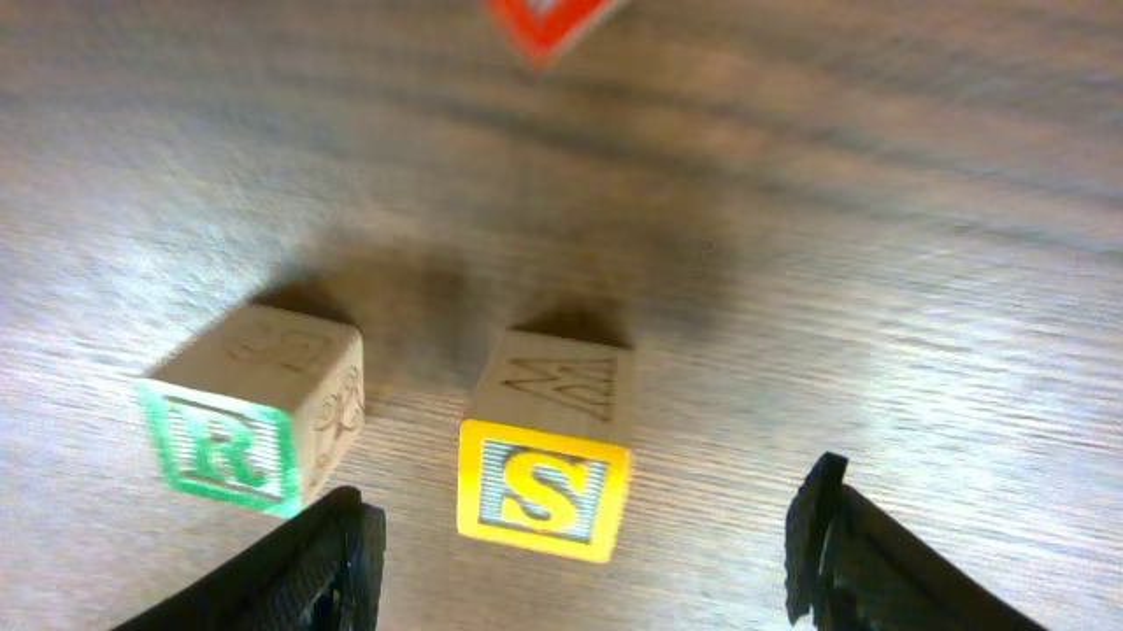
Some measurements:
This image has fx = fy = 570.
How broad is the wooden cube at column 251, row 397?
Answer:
Around 4.2 centimeters, I'd say.
